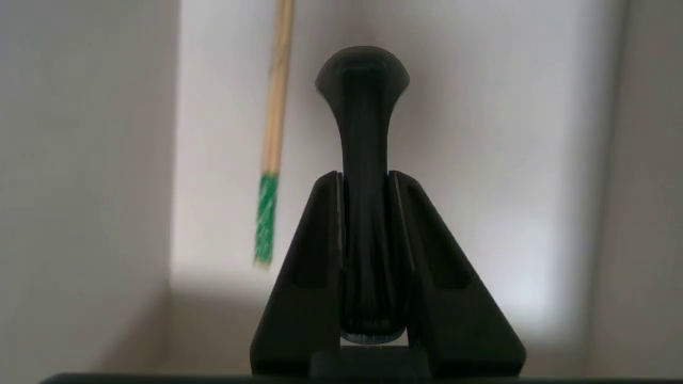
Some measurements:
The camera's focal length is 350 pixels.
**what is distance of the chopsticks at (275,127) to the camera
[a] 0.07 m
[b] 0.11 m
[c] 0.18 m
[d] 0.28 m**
d

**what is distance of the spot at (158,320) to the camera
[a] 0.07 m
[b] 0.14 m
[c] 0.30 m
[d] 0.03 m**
c

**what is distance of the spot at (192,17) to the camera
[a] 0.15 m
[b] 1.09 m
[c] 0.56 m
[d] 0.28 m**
d

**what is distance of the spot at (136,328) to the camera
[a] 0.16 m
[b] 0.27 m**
b

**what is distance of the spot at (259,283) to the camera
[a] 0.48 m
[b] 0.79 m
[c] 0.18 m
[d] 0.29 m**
d

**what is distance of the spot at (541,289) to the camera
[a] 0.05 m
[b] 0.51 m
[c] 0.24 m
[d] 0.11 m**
c

